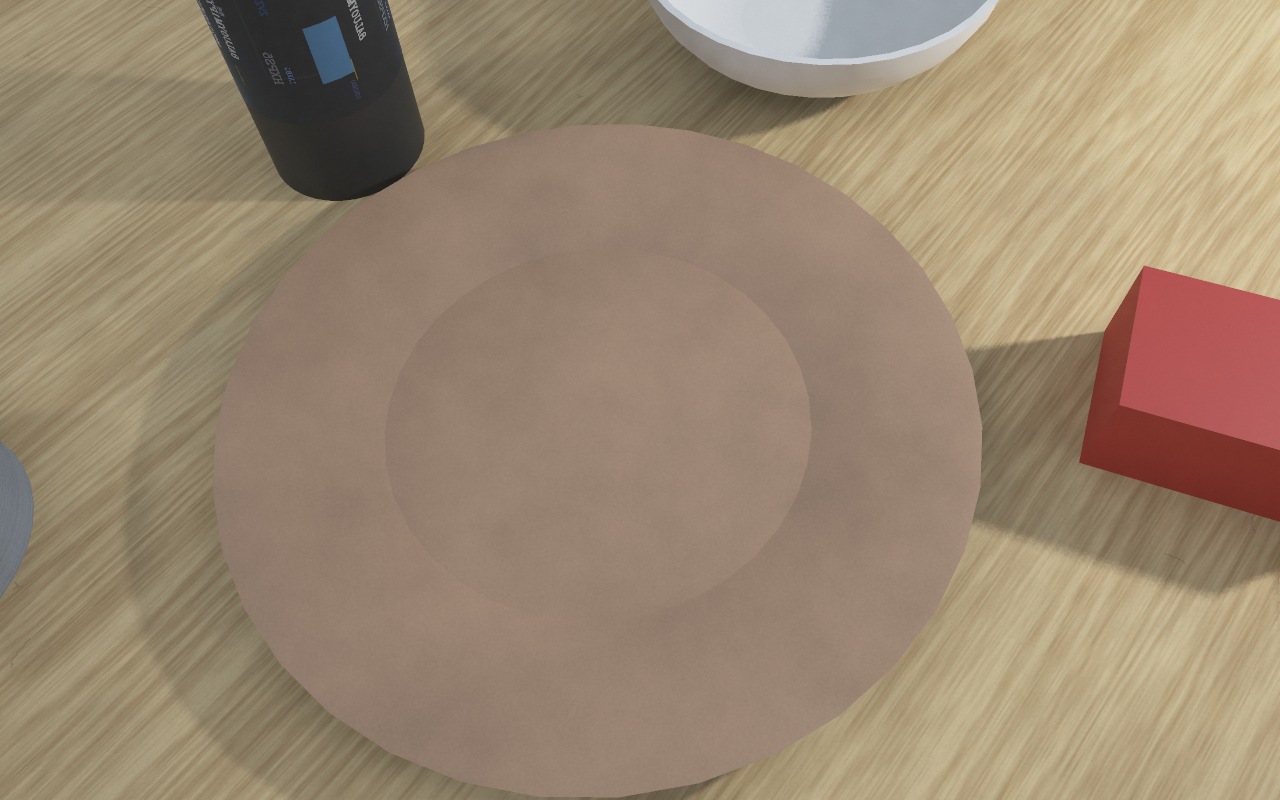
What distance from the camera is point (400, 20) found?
1.506 feet

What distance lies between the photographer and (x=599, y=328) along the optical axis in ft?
1.208

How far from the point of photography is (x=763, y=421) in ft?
1.139

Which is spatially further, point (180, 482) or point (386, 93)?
point (386, 93)

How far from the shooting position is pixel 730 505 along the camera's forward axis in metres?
0.332

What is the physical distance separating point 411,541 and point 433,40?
232mm

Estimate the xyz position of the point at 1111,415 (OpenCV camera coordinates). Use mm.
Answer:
(139, 5, 314)

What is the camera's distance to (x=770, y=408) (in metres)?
0.349

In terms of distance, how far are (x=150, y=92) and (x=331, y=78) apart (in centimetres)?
13.0

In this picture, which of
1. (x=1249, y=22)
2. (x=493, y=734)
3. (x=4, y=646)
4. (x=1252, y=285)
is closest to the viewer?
(x=493, y=734)

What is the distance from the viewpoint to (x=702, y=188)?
38.9 centimetres

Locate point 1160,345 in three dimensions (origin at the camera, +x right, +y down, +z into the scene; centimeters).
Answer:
(15.6, -1.6, 31.8)

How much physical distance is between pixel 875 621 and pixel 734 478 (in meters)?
0.063

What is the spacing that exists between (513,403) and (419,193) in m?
0.093

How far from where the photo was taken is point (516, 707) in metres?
0.295

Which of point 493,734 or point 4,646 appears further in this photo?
point 4,646

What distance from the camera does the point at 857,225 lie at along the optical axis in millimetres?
375
